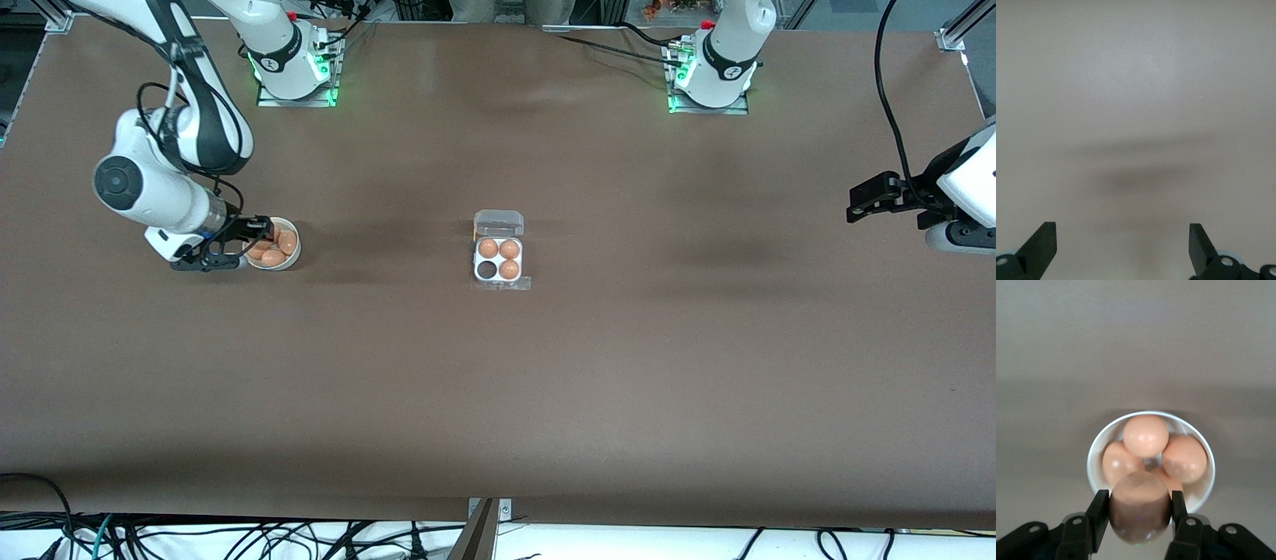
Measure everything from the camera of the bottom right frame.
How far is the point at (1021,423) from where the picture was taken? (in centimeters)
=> 26.5 centimeters.
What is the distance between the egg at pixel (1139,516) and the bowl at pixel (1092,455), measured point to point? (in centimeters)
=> 9.6 centimeters.
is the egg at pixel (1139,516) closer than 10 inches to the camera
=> Yes.
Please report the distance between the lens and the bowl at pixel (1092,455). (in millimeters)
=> 220 millimeters.
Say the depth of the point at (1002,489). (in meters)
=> 0.299 meters.
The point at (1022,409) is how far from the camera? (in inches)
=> 10.2 inches.
